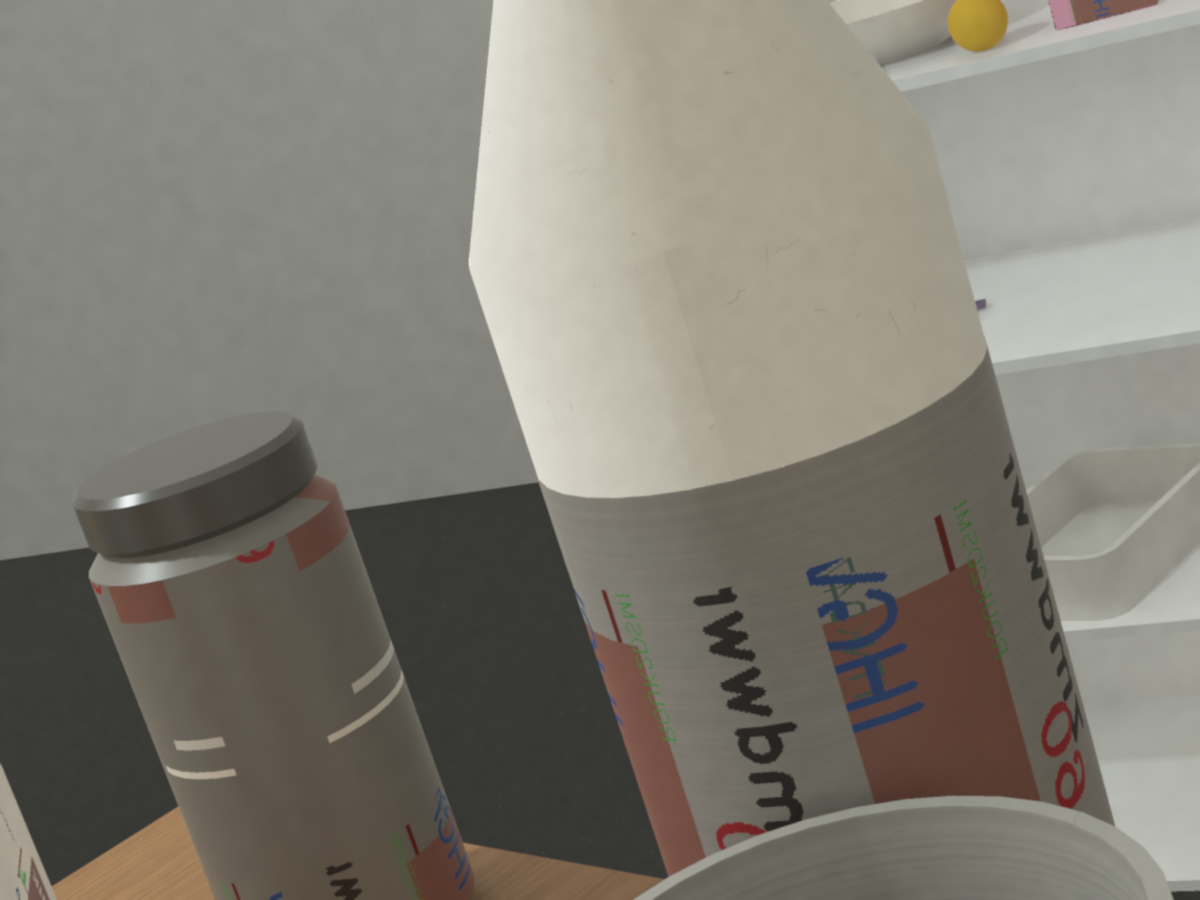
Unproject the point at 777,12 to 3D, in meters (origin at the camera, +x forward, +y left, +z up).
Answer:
(0.329, -0.026, 0.064)

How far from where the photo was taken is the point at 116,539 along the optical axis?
51.6cm

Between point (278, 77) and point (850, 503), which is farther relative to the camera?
point (278, 77)

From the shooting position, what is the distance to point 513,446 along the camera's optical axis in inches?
124.58

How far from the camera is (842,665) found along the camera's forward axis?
0.336m

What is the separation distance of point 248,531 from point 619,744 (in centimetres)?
170.6

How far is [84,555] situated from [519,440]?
2.746ft

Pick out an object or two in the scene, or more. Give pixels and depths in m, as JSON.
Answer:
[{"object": "jar", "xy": [267, 669], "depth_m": 0.518}]

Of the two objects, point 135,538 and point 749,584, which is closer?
point 749,584

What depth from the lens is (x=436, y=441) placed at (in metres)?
3.220

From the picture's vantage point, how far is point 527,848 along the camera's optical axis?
203.5 cm

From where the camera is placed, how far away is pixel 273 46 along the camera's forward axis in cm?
308.5

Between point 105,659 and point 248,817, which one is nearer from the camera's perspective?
point 248,817

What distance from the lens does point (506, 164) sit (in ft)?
1.104

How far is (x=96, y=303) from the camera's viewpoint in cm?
340.1

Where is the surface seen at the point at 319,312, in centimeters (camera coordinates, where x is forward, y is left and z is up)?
(322.4, 40.5, 19.9)

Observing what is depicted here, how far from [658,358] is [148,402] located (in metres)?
3.185

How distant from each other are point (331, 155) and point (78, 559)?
2.822 ft
